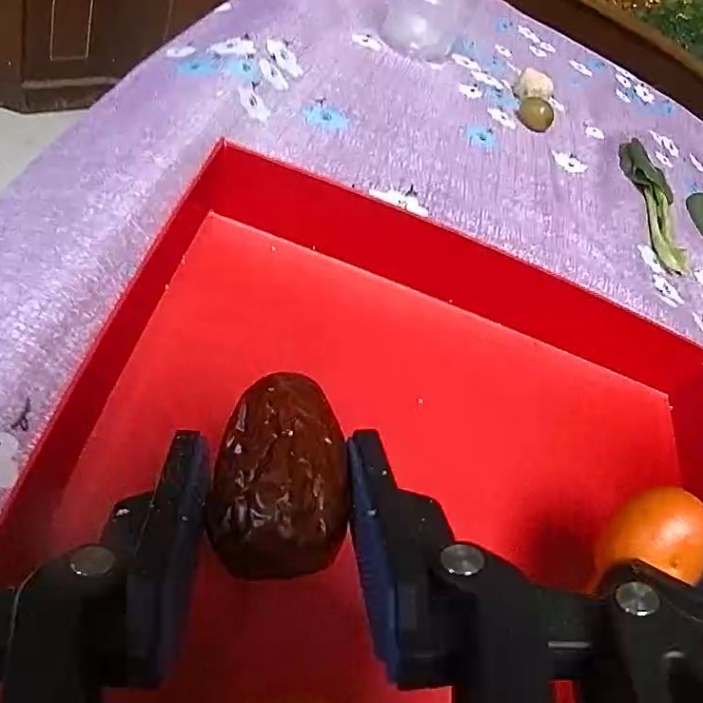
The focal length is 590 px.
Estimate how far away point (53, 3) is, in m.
1.207
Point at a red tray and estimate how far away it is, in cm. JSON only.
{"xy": [432, 264], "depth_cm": 21.6}
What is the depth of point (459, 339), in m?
0.215
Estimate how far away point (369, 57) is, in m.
0.369
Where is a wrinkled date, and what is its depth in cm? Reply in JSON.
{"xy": [278, 486], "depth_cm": 10.0}
